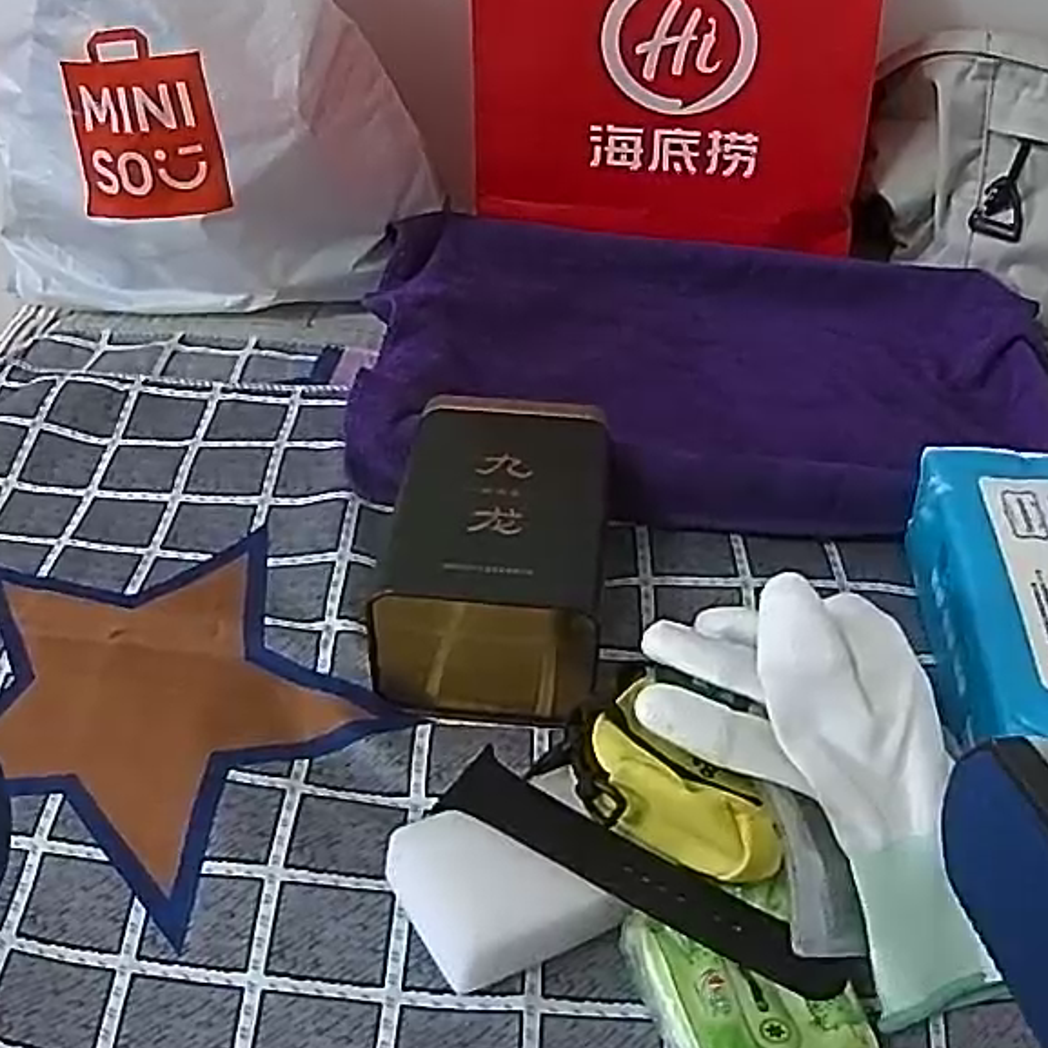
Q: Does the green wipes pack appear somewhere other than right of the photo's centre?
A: No.
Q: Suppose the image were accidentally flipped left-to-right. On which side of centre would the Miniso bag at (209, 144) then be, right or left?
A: Right.
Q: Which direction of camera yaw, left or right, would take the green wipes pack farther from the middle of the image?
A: Left.
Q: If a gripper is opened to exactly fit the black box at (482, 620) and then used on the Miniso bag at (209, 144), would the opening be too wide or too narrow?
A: Too narrow.
